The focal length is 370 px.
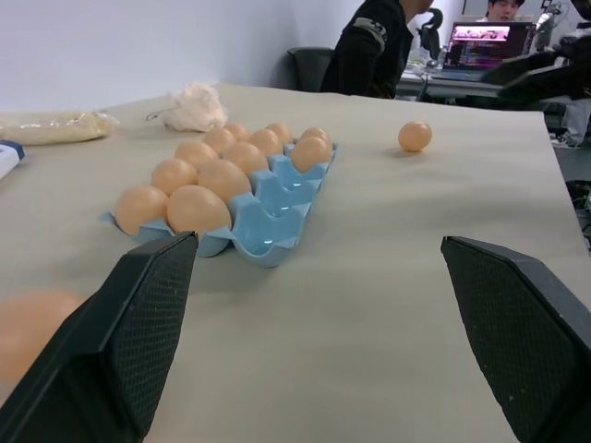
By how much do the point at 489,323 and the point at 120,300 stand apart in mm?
75

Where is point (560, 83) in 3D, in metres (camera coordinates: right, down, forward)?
(0.239, -0.124, 0.318)

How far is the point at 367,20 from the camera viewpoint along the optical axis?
3.341 ft

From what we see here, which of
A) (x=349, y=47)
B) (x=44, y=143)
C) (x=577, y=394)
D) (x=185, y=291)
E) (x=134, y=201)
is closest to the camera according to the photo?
(x=577, y=394)

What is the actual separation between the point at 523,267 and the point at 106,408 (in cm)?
8.1

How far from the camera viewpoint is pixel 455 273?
9.7 centimetres

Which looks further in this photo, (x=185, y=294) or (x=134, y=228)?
(x=134, y=228)

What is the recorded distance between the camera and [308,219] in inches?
13.56

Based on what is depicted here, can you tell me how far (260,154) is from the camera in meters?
0.314

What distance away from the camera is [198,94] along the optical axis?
53.9 cm

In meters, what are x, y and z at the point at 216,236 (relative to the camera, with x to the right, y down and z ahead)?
(-0.051, 0.010, 0.244)

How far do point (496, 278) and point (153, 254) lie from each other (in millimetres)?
73

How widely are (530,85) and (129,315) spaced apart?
15.40 inches

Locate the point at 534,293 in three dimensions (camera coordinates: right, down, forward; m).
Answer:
(0.045, 0.013, 0.066)

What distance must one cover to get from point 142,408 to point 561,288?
0.269ft

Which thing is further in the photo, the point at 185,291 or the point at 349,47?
the point at 349,47

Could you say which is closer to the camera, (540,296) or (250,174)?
(540,296)

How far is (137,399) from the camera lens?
6.5 cm

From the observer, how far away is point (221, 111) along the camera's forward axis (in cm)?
58.1

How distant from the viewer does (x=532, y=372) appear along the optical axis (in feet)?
0.215

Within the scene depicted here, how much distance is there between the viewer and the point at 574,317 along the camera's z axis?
0.199 feet

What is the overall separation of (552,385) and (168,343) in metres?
0.075

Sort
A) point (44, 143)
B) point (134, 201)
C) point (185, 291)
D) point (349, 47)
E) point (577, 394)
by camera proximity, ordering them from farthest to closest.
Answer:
point (349, 47) → point (44, 143) → point (134, 201) → point (185, 291) → point (577, 394)
